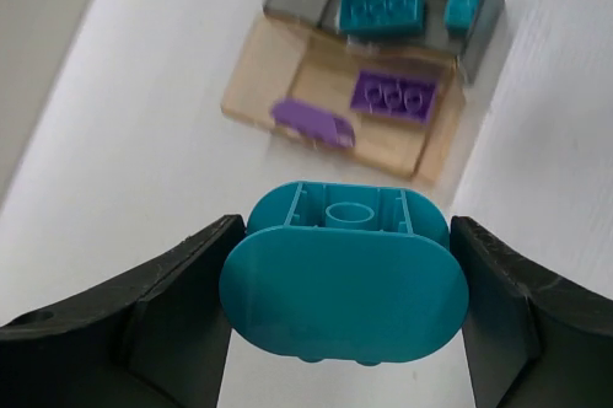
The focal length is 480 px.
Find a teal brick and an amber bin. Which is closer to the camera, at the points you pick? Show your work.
Teal brick: pixel (343, 291), depth ≈ 11.3 cm
Amber bin: pixel (318, 70), depth ≈ 40.6 cm
Depths: 11.3 < 40.6
Closer: teal brick
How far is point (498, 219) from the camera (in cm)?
33.4
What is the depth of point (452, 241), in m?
0.142
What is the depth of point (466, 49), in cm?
30.3
